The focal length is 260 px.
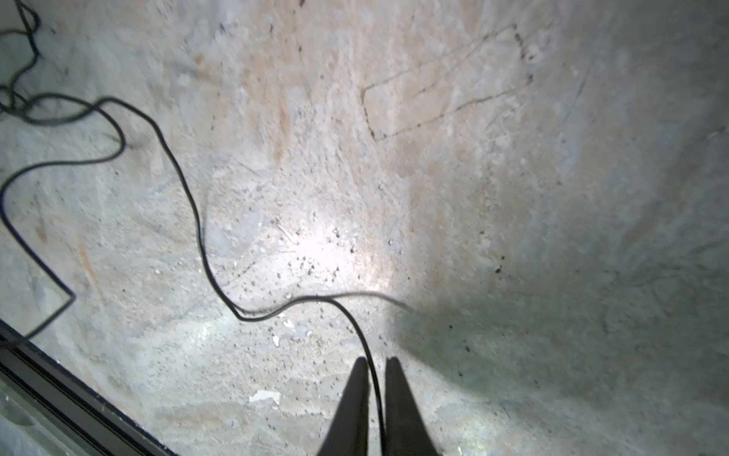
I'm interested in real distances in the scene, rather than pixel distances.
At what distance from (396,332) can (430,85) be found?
0.092 meters

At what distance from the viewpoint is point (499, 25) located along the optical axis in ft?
0.268

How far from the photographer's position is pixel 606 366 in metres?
0.090

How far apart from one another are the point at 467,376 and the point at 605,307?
0.054 meters

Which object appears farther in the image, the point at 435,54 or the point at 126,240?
the point at 126,240

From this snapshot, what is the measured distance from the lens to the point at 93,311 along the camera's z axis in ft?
0.553

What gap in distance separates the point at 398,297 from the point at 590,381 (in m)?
0.074

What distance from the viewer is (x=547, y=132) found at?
83 millimetres

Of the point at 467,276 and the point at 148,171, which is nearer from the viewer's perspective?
the point at 467,276

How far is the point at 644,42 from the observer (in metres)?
0.073

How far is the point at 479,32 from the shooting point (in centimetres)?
8.3

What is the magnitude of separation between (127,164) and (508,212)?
0.188m

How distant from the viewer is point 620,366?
89 millimetres

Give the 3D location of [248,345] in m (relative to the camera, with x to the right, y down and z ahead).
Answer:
(-0.067, 0.060, 0.136)

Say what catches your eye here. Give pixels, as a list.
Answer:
- black cable (198,220)

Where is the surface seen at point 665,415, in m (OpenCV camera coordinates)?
(0.100, 0.062, 0.088)

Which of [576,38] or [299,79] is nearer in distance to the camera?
[576,38]

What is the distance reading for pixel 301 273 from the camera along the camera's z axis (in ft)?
0.389
